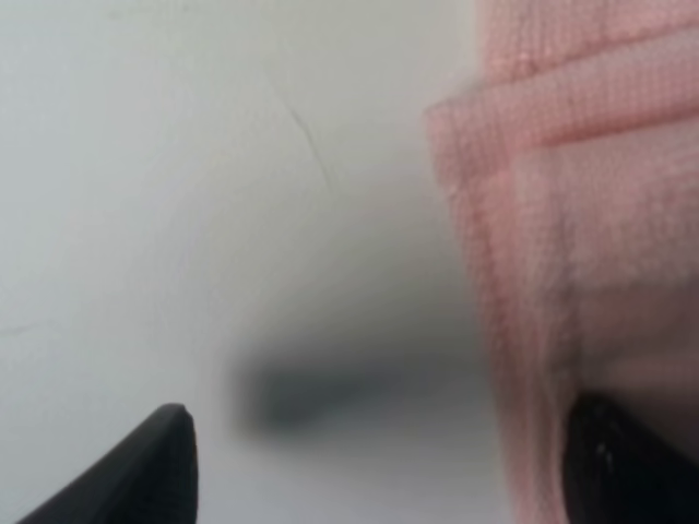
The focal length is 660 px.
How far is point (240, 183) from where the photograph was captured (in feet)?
0.335

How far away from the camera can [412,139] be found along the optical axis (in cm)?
9.6

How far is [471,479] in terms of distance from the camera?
0.121 m

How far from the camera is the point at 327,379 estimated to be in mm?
118

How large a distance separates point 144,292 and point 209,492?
4.4 centimetres

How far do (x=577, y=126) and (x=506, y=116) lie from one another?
1.0 cm

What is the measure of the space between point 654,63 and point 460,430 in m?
0.067

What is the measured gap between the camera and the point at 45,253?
0.112m

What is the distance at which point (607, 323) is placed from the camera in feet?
0.341

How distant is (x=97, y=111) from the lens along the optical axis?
100mm

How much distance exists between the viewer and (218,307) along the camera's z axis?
4.40 inches

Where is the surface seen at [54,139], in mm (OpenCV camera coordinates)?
(-45, -18, 103)

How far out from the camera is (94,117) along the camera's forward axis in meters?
0.101

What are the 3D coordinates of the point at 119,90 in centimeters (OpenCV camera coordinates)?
(-3.4, -2.5, 9.8)

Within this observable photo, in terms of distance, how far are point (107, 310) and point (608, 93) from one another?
0.087 metres

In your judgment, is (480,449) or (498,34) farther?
(480,449)

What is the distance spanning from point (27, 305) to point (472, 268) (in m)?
0.077

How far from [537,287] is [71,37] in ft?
0.257

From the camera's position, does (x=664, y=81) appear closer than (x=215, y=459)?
Yes

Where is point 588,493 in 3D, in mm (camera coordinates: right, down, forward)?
(36, 35, 101)

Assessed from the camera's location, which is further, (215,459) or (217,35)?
(215,459)
